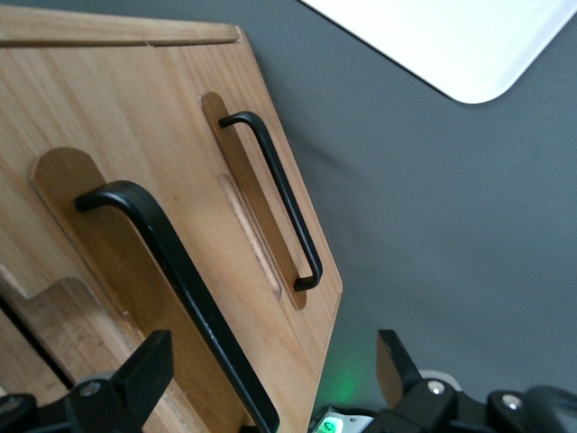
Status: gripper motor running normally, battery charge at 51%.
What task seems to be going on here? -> Possibly reaching for a handle to open it
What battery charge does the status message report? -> 51%
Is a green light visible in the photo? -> Yes, a green light is glowing near the bottom.
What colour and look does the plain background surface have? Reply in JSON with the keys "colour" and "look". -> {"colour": "grey", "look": "smooth and plain"}
need distance the thin black bar handle located at (188, 281) to the point at (74, 160)
In cm, please. Answer in a sentence. -> From the thin black bar handle located at (188, 281) to the point at (74, 160) it is 7.3 centimetres.
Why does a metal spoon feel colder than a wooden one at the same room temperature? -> Metal conducts heat away from your hand faster than wood does.
Need depth of the thin black bar handle located at (188, 281) from the camera. In cm, please. Answer in a sentence. -> From the lens, the thin black bar handle located at (188, 281) is about 15.2 centimetres away.
